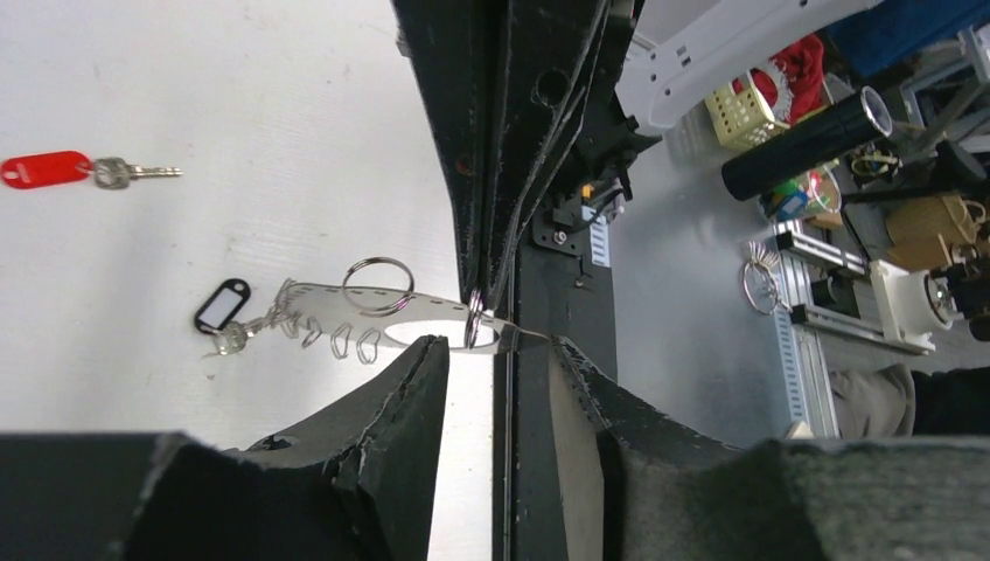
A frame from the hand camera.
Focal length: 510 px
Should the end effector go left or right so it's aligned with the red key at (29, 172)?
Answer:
Left.
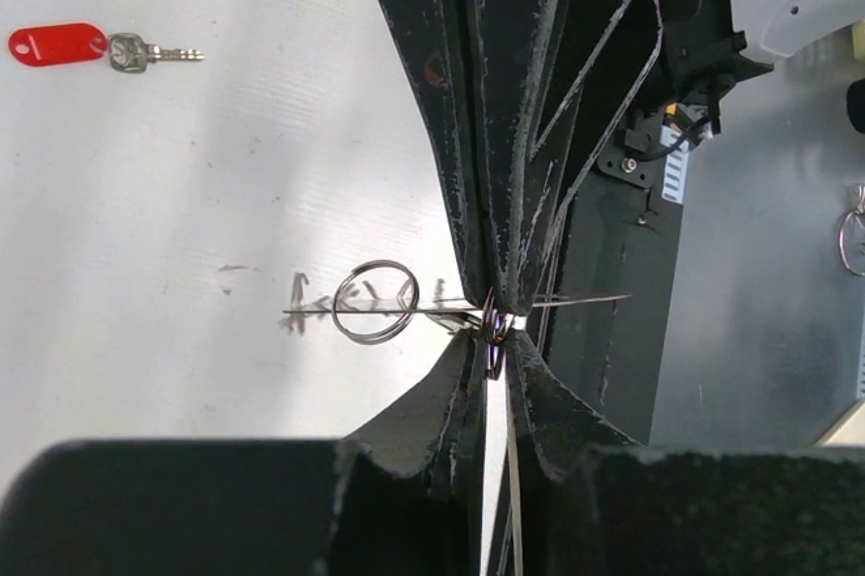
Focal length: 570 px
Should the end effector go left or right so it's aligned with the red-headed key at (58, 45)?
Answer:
Left.
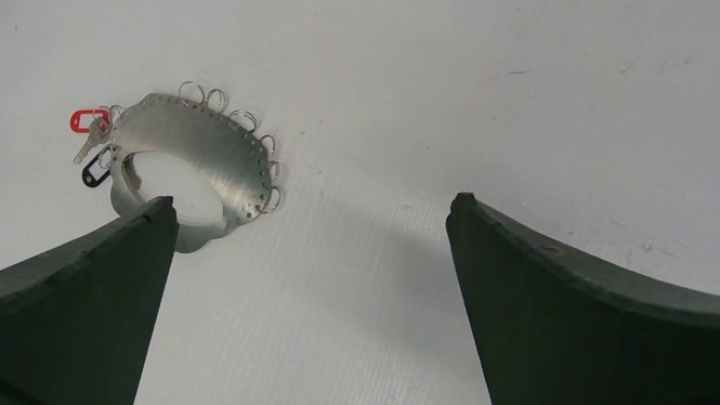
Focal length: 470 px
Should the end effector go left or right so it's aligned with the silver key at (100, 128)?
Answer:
Left.
